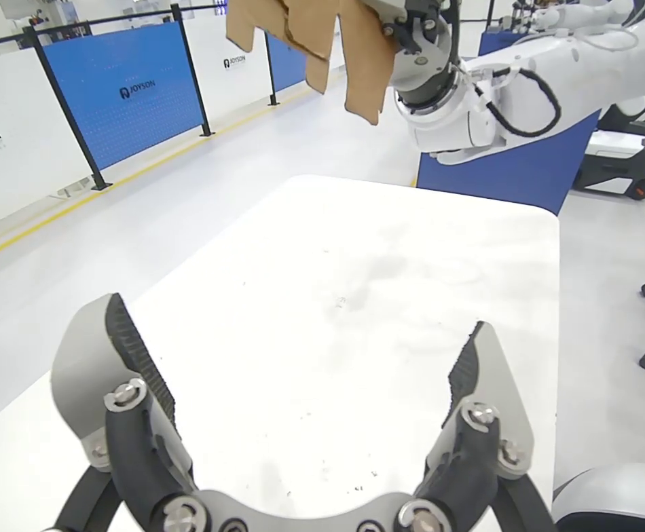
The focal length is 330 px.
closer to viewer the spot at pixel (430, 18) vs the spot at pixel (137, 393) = spot at pixel (137, 393)
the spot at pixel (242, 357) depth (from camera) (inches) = 16
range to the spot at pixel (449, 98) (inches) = 14
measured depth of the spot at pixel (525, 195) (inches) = 58
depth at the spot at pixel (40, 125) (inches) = 91
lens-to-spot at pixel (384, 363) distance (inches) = 16
